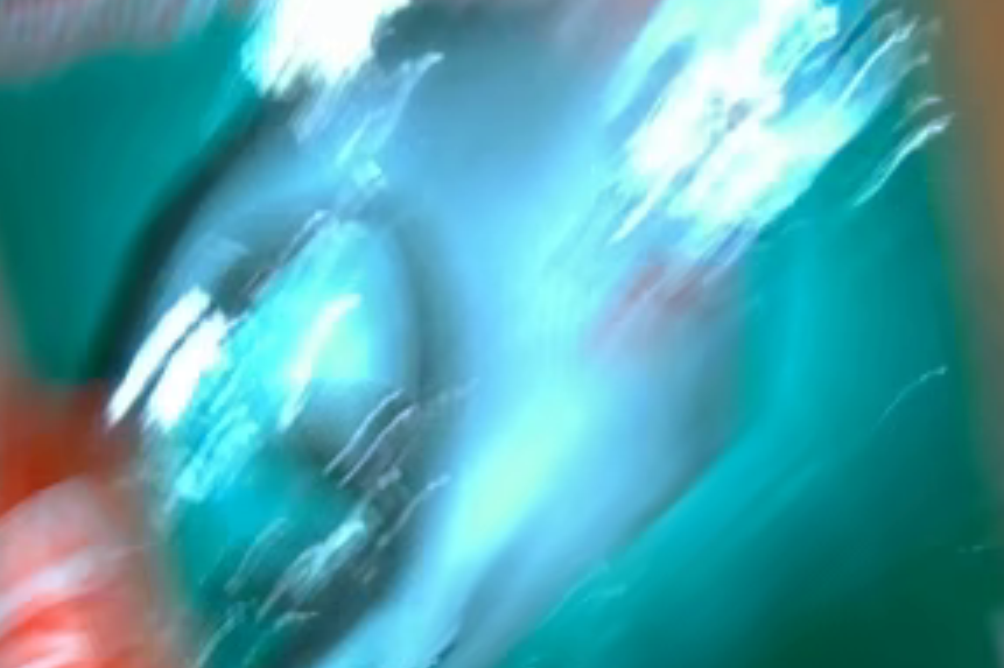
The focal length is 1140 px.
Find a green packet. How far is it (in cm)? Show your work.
Location: (449, 99)
Edges: (151, 544), (988, 316)
Size in pixels = √((988 − 151)² + (544 − 316)²) = 867 px
Real size ≈ 12.2 cm
Depth = focal length × real size ÷ size in pixels = 1140 × 12.2 ÷ 867 = 16.0 cm
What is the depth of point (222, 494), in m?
0.15
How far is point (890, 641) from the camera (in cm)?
16.5
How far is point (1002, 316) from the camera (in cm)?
21.0
